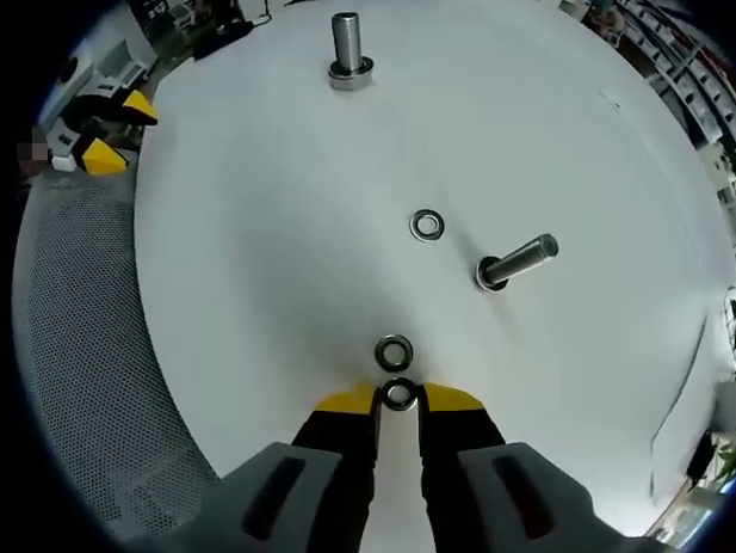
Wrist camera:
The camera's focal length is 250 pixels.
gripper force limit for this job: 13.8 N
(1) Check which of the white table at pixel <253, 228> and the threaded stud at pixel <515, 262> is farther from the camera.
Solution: The white table.
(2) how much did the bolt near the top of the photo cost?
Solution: i can't tell its price from a photo.
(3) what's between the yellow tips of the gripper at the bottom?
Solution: a metal ring, like a washer
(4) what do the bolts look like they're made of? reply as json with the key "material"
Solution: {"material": "metal"}
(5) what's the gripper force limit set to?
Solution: the gripper force limit is 13.8 N.
